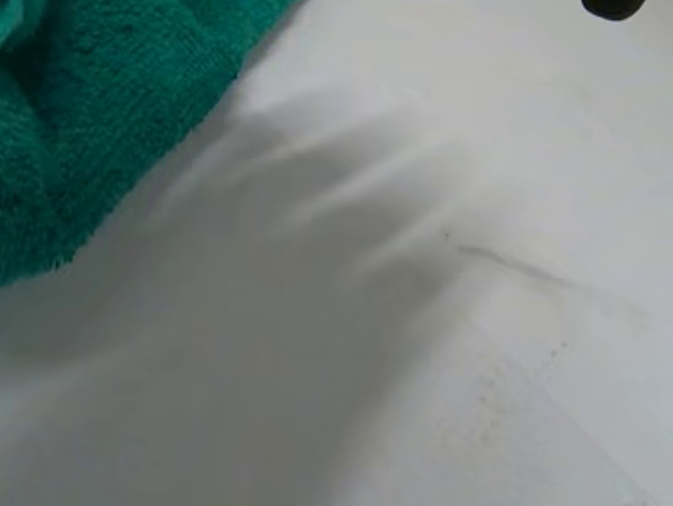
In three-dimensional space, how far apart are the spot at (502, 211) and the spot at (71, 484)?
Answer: 17.9 cm or so.
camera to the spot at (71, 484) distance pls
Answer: I'd say 14.2 cm.
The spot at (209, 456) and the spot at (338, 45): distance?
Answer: They're about 18.7 cm apart.
